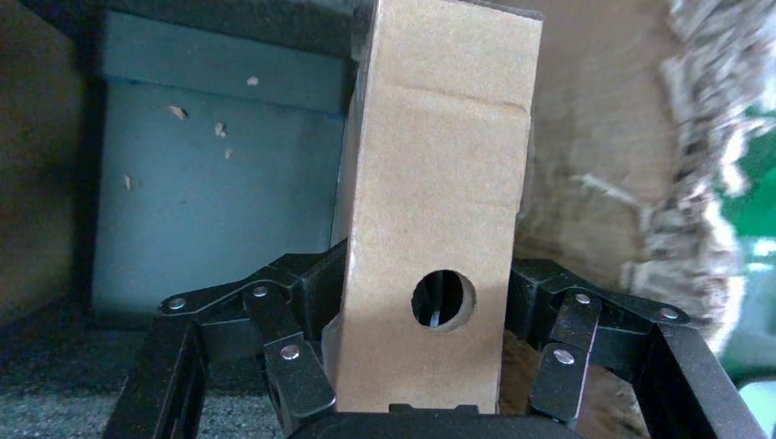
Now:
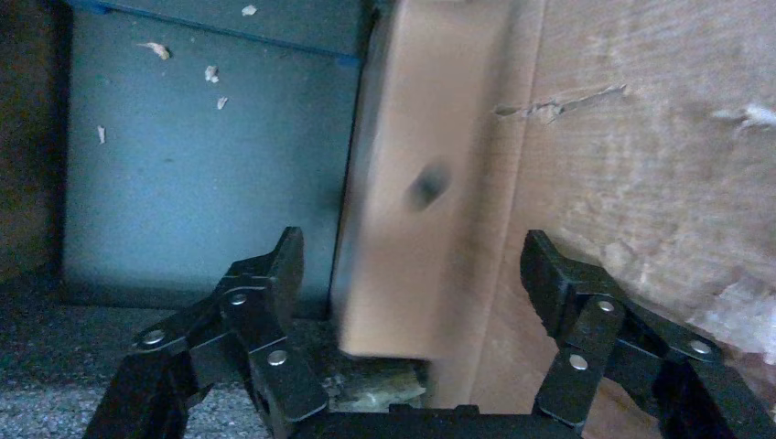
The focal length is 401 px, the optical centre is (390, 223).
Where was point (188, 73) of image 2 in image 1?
[201, 130]
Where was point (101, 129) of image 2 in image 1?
[127, 178]
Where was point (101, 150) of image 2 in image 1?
[127, 195]
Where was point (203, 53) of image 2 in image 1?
[213, 114]
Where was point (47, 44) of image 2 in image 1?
[86, 112]
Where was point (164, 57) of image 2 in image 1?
[181, 117]
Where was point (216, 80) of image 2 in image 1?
[224, 135]
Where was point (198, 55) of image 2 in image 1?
[209, 115]
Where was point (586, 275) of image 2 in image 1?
on the gripper
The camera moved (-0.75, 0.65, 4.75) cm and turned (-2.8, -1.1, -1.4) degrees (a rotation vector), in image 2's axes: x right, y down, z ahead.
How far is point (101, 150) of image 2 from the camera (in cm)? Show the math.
Match in image 1: (127, 195)
Lens distortion: small
Corrected for the turn = (127, 195) rotated by (2.8, 1.1, 1.4) degrees = (138, 169)
Parallax in x = 138 - 101 = 37 px
Pixels from centre = 138 - 390 = -252 px
Depth = (focal length * move right - pixels from centre * move ahead) / parallax = (401 * (-0.75) - (-252) * 4.75) / 37 = (-300.75 - (-1197)) / 37 = 896.25 / 37 = 24.2 cm
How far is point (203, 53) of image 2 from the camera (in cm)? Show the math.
Match in image 1: (213, 114)
Lens distortion: small
Corrected for the turn = (213, 114) rotated by (2.8, 1.1, 1.4) degrees = (223, 89)
Parallax in y = 89 - 53 = 36 px
Pixels from centre = 89 - 223 = -134 px
Depth = (focal length * move down - pixels from centre * move ahead) / parallax = (401 * 0.65 - (-134) * 4.75) / 36 = (260.65 - (-636.5)) / 36 = 897.15 / 36 = 24.9 cm
